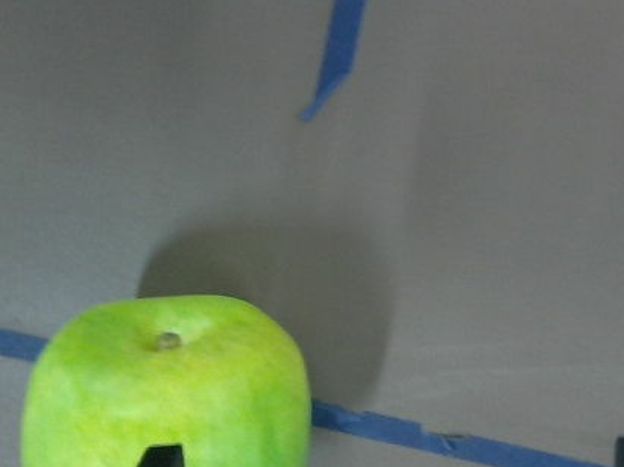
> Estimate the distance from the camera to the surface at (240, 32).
224mm.
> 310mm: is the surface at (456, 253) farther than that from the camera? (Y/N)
N.
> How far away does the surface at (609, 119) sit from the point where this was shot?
218mm.
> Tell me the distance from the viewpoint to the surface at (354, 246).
235mm.
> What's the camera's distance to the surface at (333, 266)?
237mm.
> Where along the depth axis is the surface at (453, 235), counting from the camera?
231mm.
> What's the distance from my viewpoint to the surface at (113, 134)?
236mm.
